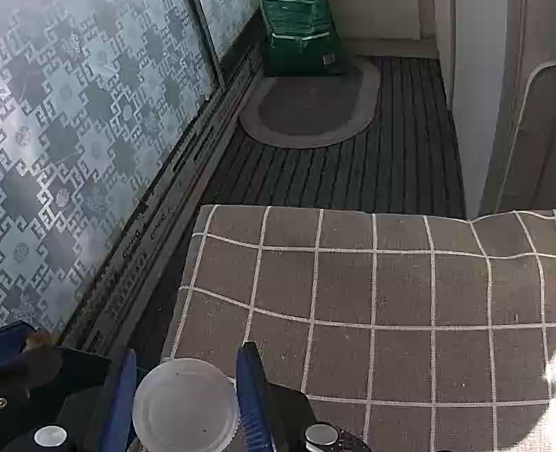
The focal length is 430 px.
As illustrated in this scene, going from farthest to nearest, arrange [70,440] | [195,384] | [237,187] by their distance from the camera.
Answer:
[237,187] > [195,384] > [70,440]

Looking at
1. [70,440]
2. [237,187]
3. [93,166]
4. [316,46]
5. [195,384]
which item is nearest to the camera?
[70,440]

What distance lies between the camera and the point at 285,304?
222 millimetres

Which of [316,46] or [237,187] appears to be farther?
[316,46]

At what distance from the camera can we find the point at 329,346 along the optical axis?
0.208m

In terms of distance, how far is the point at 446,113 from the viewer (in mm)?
1078

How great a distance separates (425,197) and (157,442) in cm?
85.8

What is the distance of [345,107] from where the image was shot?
1160 millimetres

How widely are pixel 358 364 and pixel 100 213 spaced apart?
1.926ft

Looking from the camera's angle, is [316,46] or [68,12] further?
[316,46]

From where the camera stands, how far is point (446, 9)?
885mm

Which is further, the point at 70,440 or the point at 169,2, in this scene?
the point at 169,2

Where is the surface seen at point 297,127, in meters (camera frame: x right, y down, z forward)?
(0.058, -0.261, 1.120)

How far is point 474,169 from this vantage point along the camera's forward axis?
0.688 metres

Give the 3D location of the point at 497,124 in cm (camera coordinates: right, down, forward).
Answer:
(30.4, -13.5, 51.3)

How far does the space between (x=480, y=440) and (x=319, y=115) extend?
41.65 inches

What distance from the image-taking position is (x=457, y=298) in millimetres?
209

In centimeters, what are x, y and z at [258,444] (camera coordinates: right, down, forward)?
(-0.2, 4.9, 8.8)

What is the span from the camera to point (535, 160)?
493 millimetres

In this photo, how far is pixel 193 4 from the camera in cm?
91.6

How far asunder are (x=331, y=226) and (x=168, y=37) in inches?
29.89

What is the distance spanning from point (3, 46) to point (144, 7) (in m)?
0.368

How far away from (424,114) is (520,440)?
1049 millimetres
